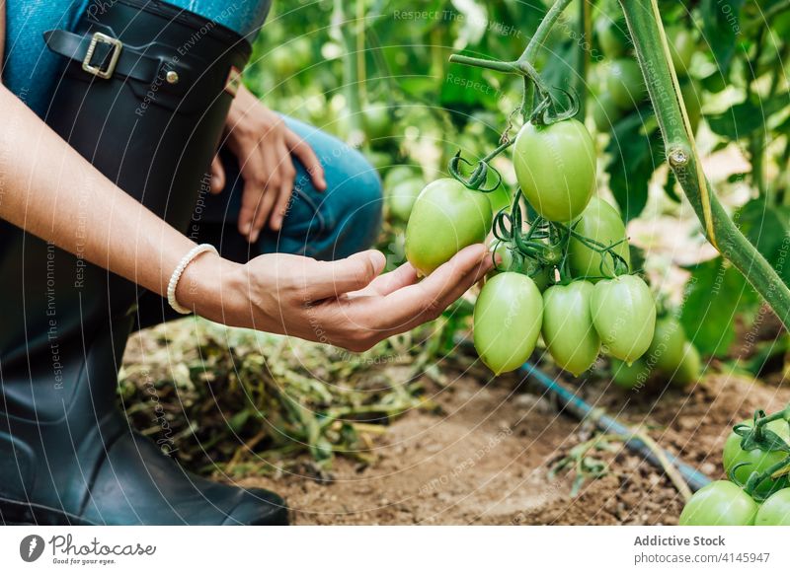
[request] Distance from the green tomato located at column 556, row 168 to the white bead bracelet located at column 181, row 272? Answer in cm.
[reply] 26.7 cm or so.
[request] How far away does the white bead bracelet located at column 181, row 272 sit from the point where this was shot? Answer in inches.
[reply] Approximately 33.9 in.
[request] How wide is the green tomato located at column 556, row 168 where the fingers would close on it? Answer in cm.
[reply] roughly 4.8 cm
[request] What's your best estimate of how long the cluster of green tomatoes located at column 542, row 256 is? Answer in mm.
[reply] About 157 mm, I think.
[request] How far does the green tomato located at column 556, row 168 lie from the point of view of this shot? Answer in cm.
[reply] Maybe 76.1 cm.
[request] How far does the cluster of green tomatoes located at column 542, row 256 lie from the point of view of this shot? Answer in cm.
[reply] Its depth is about 81.7 cm.
